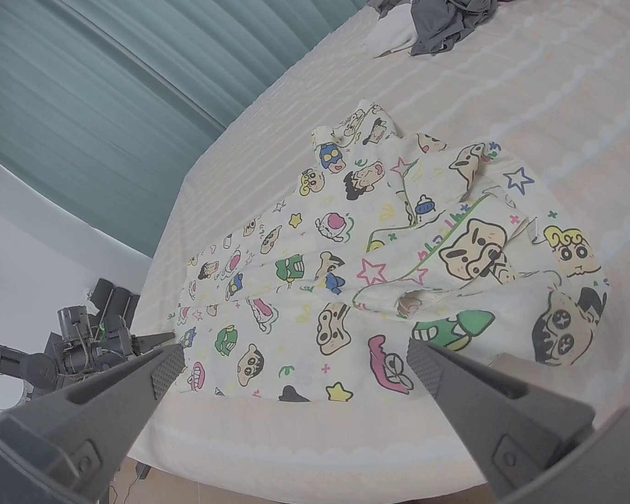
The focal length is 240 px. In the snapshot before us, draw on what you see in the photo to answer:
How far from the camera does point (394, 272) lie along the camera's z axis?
0.197 metres

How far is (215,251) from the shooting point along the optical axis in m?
0.475

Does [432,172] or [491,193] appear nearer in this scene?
[491,193]

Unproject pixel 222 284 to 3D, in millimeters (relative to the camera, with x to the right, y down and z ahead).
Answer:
(-165, 61, 407)

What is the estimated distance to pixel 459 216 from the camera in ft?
0.594

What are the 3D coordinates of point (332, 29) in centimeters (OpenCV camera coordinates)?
(14.0, -132.5, 107.8)

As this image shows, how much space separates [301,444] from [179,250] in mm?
665

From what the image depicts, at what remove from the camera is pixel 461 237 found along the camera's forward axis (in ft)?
0.565

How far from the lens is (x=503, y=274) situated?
0.463 ft

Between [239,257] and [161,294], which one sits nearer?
[239,257]

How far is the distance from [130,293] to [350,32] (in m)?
2.539

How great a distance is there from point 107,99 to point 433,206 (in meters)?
1.960

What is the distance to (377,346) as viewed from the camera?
7.08 inches

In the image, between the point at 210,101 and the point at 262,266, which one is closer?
the point at 262,266

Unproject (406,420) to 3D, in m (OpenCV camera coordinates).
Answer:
(0.070, 0.125, 0.154)

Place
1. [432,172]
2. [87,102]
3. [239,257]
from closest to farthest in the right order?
[432,172], [239,257], [87,102]

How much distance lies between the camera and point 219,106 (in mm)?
1305

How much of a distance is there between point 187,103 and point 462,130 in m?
1.631

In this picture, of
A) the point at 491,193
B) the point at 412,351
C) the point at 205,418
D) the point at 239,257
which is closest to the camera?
the point at 412,351

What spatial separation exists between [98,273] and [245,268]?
7.440ft

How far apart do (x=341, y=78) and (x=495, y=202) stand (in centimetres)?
53.7

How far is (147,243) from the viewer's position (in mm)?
2097

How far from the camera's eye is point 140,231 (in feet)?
6.443
